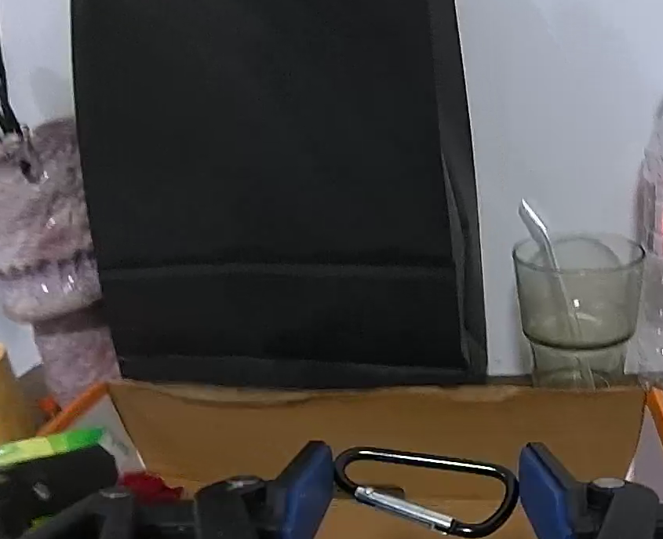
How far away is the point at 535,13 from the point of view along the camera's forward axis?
344mm

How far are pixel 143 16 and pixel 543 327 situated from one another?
0.32 metres

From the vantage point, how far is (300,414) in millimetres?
310

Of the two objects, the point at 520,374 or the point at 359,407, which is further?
the point at 520,374

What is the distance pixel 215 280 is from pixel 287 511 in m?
0.28

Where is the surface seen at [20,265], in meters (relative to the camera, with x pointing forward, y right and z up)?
(0.406, -0.242, 0.007)

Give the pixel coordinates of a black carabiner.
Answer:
(426, 494)

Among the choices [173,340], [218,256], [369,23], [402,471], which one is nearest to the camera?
[369,23]

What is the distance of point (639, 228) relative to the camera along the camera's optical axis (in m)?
0.37

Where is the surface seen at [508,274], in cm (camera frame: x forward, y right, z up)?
(40.9, 12.7, -0.3)

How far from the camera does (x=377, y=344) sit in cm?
33.2

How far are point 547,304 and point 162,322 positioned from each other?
25.2cm

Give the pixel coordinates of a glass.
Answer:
(575,302)

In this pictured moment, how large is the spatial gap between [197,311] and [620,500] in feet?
1.07

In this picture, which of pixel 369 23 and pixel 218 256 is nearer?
pixel 369 23

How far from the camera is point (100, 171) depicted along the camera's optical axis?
369mm

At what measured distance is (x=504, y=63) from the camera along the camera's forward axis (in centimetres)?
36.3

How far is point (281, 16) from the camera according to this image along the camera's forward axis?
0.975 feet

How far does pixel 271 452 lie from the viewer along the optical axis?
32.6 centimetres
